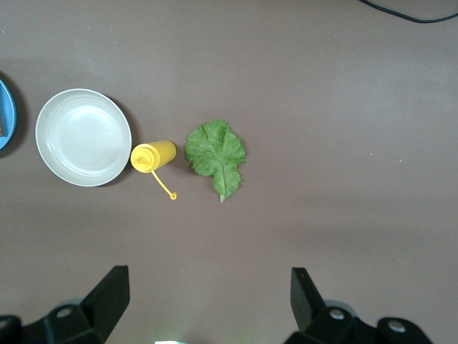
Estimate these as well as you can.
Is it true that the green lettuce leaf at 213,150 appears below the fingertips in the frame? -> no
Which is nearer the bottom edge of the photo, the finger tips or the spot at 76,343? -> the spot at 76,343
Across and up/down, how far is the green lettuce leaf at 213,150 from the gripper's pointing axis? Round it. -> 2 centimeters left and 6 centimeters up
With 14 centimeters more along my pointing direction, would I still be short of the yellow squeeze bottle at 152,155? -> yes
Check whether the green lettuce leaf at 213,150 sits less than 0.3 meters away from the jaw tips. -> no
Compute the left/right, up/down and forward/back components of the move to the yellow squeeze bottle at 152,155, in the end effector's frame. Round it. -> 11 centimeters left, 5 centimeters up and 28 centimeters forward
